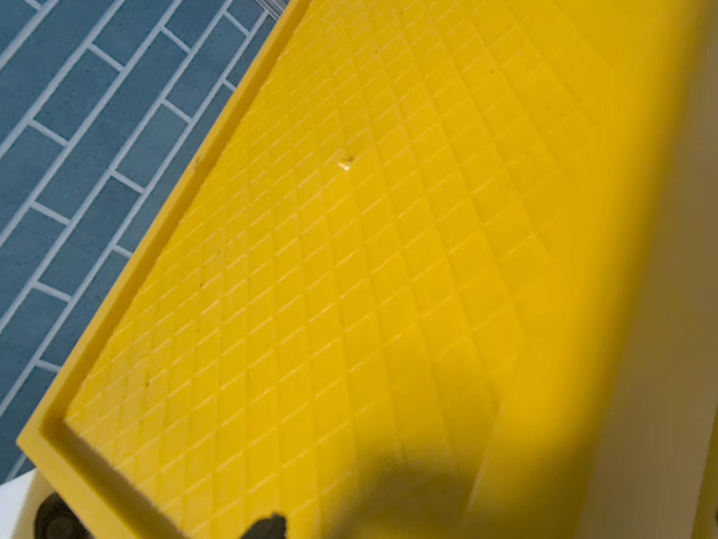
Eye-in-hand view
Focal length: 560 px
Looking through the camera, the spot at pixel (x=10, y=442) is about 67.3 centimetres away.
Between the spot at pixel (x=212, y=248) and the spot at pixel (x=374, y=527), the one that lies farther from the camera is the spot at pixel (x=212, y=248).
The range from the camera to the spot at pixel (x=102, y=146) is 67.2 centimetres.
